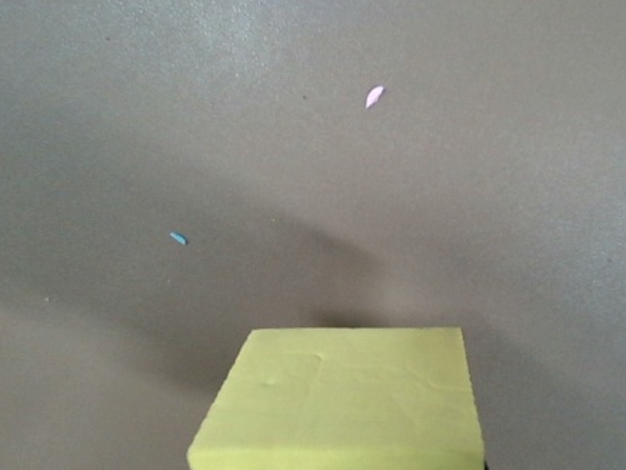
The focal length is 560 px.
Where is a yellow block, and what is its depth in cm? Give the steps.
Pixel: (335, 455)
Edges: (192, 468), (482, 468)
Size in the image = 482 − 192 = 290 px
Actual size ≈ 6.1 cm
Depth = focal length × actual size ÷ size in the image = 560 × 6.1 ÷ 290 = 11.8 cm
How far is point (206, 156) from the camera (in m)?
0.206
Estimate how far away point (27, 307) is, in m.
0.221
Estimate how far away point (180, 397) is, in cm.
23.1
